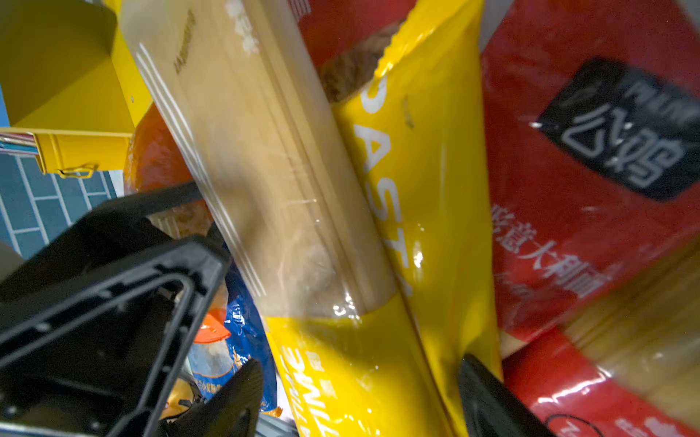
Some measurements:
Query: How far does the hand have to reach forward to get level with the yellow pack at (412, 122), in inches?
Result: Approximately 0.8 in.
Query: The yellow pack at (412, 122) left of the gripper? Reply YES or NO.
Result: NO
